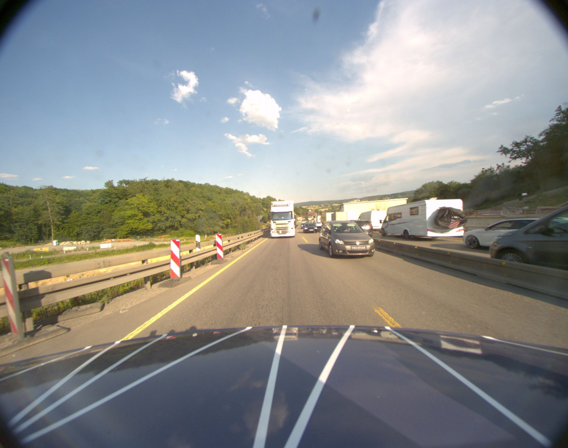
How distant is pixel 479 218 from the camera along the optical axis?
46480 mm

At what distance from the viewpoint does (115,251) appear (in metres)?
79.8

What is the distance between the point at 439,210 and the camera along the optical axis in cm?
1267

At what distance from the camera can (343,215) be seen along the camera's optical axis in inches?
1541

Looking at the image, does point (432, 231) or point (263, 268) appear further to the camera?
point (432, 231)

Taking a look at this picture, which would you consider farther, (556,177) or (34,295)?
(556,177)

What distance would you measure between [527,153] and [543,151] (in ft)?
9.49

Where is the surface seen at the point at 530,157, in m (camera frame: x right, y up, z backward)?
(71.72, 20.14, -58.33)

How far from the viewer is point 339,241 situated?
8.65m

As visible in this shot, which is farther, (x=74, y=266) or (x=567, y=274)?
(x=74, y=266)

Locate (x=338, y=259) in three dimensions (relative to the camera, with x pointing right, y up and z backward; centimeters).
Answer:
(230, -145, -854)

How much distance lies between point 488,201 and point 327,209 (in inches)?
2691

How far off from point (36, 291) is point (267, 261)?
6428mm

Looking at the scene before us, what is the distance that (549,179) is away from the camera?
5536cm

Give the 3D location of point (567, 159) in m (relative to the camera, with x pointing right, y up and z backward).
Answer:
(87.31, 20.67, -61.69)

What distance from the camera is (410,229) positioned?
1458 cm

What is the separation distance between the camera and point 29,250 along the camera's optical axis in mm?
71164

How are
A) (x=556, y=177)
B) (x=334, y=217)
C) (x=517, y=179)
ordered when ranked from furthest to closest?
(x=517, y=179) → (x=556, y=177) → (x=334, y=217)

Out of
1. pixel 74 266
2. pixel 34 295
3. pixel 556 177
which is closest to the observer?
pixel 34 295

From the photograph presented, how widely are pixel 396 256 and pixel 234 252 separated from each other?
28.5ft

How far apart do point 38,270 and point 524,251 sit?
7756 centimetres

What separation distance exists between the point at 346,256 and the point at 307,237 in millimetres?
12726

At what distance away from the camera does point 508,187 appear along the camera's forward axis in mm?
78410
